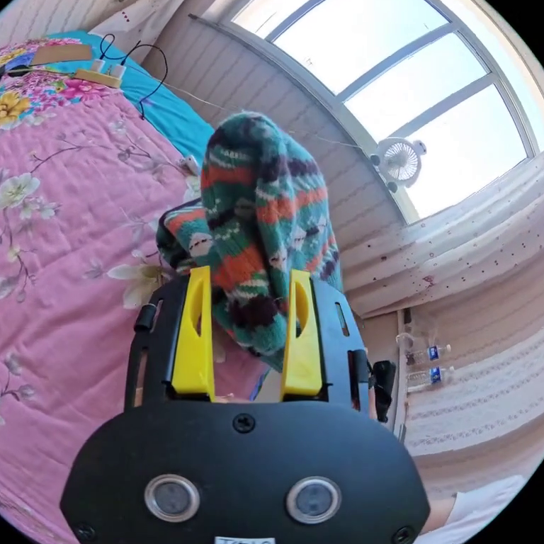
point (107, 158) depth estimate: 11.1 inches
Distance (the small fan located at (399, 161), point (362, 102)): 16.6 inches
